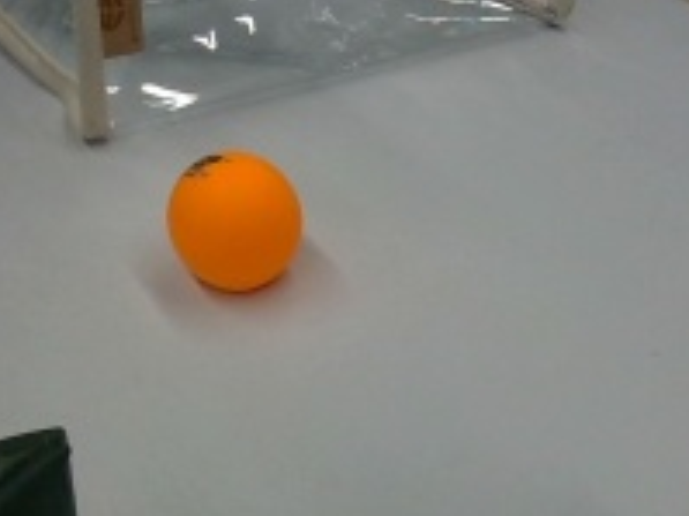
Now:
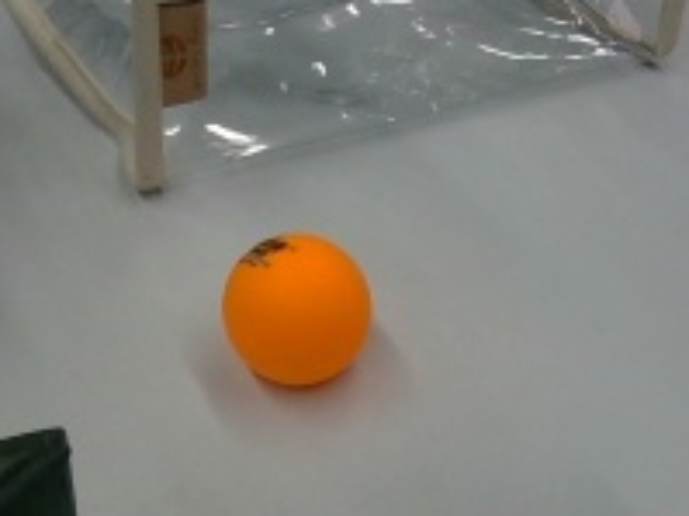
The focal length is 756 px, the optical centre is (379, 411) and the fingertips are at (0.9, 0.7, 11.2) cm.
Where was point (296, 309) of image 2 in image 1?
[233, 216]
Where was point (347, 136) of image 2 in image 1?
[277, 90]
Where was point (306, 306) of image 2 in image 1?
[242, 213]
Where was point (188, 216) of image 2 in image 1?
[132, 161]
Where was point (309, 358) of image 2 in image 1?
[247, 262]
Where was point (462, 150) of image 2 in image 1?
[384, 101]
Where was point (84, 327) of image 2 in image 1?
[40, 254]
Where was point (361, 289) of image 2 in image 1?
[292, 199]
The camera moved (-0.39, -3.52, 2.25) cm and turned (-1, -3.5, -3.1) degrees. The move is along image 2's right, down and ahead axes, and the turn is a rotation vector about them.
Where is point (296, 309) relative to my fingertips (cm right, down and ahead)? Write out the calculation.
Same point in image 1: (233, 216)
Lens distortion: small
With the camera's turn undone = (233, 216) rotated by (1, 3.5, 3.1) degrees = (291, 197)
Disparity in y = 197 - 309 = -112 px
Pixels from centre = 197 - 411 = -214 px
Depth = (focal length * move down - pixels from centre * move ahead) / disparity = (756 * (-3.52) - (-214) * 2.25) / (-112) = (-2661.12 - (-481.5)) / (-112) = -2179.62 / (-112) = 19.5 cm
Right of the camera = (x - centre x) * depth / focal length = (296 - 379) * 19.5 / 756 = -2.1 cm
Down from the camera = (y - centre y) * depth / focal length = (309 - 411) * 19.5 / 756 = -2.6 cm
From the fingertips = (right, down, depth) - fingertips = (-2.1, -2.6, 19.5) - (0.9, 0.7, 11.2) = (-3.0, -3.3, 8.3) cm
Between the fingers? no
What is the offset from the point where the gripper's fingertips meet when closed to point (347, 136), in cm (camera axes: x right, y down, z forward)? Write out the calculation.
Same point in image 1: (277, 90)
Lens distortion: small
With the camera's turn undone = (277, 90) rotated by (1, 3.5, 3.1) degrees = (341, 72)
Disparity in y = 72 - 136 = -64 px
Pixels from centre = 72 - 411 = -339 px
Depth = (focal length * move down - pixels from centre * move ahead) / disparity = (756 * (-3.52) - (-339) * 2.25) / (-64) = (-2661.12 - (-762.75)) / (-64) = -1898.37 / (-64) = 29.7 cm
Right of the camera = (x - centre x) * depth / focal length = (347 - 379) * 29.7 / 756 = -1.3 cm
Down from the camera = (y - centre y) * depth / focal length = (136 - 411) * 29.7 / 756 = -10.8 cm
From the fingertips = (right, down, depth) - fingertips = (-1.3, -10.8, 29.7) - (0.9, 0.7, 11.2) = (-2.2, -11.5, 18.5) cm
Between the fingers? no
